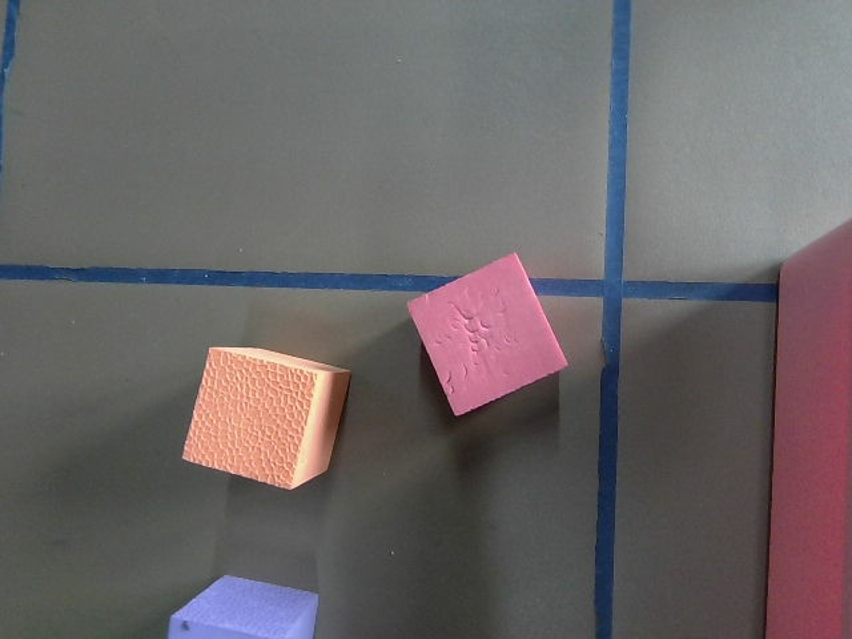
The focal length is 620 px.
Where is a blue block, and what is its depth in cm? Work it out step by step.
Location: (237, 609)
Opposite edges: (183, 607), (317, 607)
Size in pixels = 317 - 183 = 134 px
True size ≈ 7.2 cm
Distance from the camera = focal length * true size / size in pixels = 620 * 7.2 / 134 = 33.3 cm
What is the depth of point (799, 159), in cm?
33.7
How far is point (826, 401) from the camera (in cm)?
26.6
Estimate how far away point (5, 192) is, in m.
0.40
